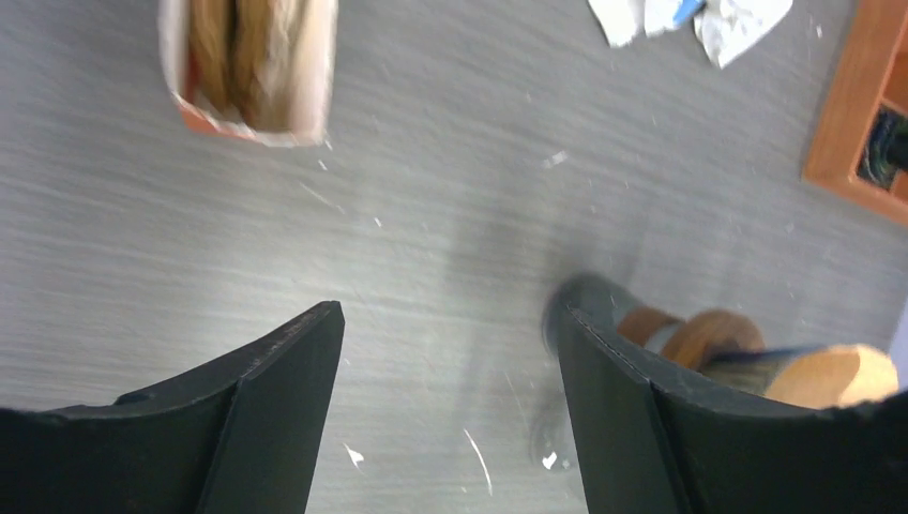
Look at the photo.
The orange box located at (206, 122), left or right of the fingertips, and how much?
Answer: Close to 0.098m left.
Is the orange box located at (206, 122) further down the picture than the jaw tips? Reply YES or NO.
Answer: NO.
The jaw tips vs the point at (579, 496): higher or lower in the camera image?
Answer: In the camera image, the jaw tips appear higher than the point at (579, 496).
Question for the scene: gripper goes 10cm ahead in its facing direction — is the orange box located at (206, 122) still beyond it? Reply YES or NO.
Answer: NO
